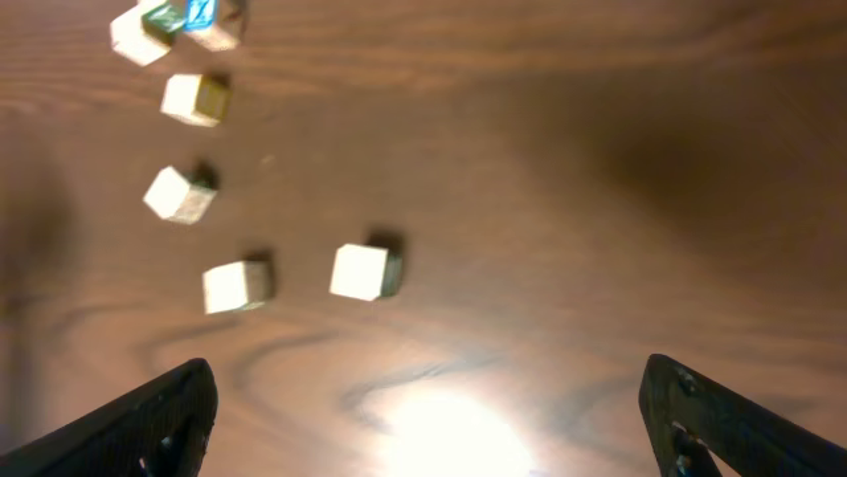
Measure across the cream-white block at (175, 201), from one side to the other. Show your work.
Physical size ≈ 3.5 cm
Edges: (166, 219), (188, 180)
Size in the image = √((188 − 166)² + (219 − 180)²) = 45 px
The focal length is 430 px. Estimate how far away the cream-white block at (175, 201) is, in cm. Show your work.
Distance from the camera = focal length × physical size ÷ size in the image = 430 × 3.5 ÷ 45 = 33.4 cm
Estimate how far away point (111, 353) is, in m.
0.37
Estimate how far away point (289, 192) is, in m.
0.33
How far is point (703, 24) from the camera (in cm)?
25.0
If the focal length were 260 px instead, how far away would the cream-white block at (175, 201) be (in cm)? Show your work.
Distance from the camera = focal length × physical size ÷ size in the image = 260 × 3.5 ÷ 45 = 20.2 cm
